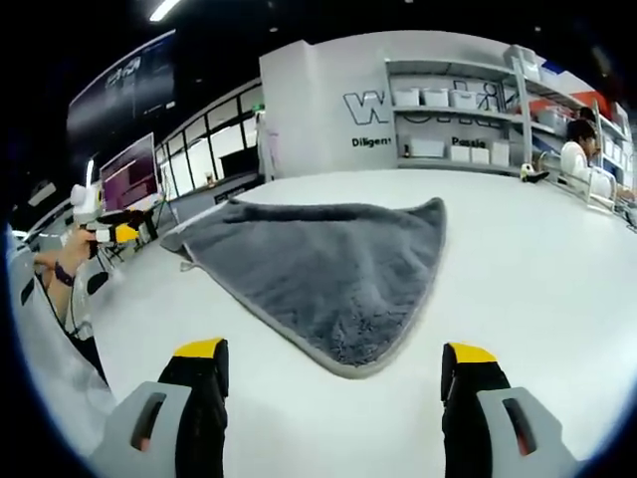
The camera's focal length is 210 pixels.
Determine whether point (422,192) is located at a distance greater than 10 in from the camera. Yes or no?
Yes.
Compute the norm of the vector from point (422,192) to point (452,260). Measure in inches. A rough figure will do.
Around 14 in.
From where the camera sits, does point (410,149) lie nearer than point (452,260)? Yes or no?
No.
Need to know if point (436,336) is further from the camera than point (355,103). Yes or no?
No.
